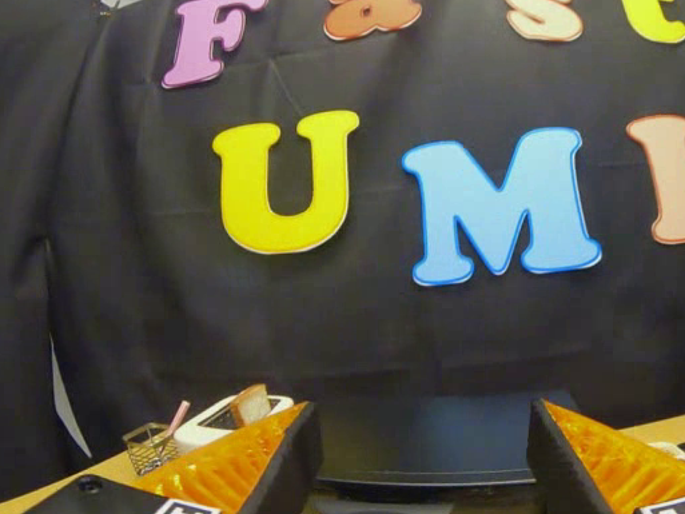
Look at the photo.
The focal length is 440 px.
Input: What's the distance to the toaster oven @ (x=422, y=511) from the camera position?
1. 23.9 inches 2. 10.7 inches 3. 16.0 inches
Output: 2
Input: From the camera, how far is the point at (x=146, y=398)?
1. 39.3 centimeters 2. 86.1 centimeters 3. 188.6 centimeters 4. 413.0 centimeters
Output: 2
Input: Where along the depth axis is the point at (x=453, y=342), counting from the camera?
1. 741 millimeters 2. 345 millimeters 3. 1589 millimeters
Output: 1
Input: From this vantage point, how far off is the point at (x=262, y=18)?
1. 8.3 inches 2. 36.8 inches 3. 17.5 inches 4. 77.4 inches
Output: 2
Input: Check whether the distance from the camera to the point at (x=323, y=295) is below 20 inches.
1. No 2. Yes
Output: 1
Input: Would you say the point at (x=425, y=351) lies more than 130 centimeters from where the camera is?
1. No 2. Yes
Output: 1
